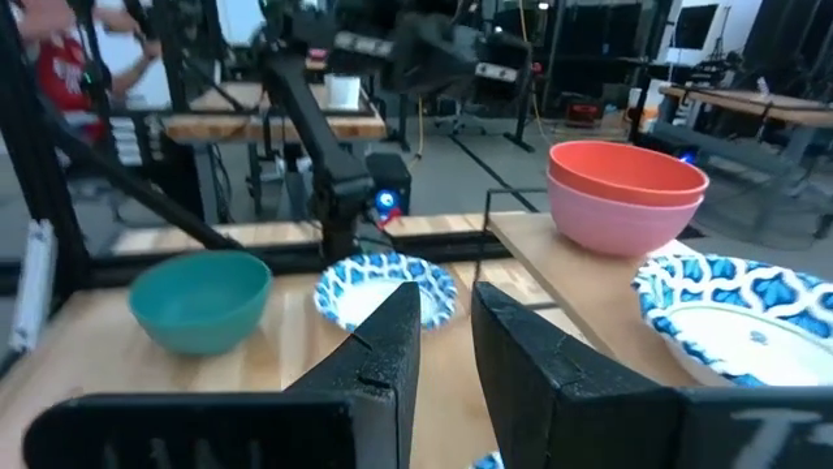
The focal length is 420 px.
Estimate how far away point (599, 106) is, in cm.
485.5
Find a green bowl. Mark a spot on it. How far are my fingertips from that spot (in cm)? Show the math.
Where the fingertips would meet: at (455, 304), depth: about 10.9 cm
Green bowl: at (198, 297), depth: about 54.8 cm
Ahead = object depth - fingertip depth = 54.8 - 10.9 = 43.9 cm
Right of the fingertips: about -29.2 cm
Down from the fingertips: about 6.7 cm
Distance = sqrt(ahead^2 + right^2 + down^2) = sqrt(43.9^2 + (-29.2)^2 + 6.7^2) = 53.1 cm
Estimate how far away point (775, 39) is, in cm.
334.4
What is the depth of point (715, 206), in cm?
315.0
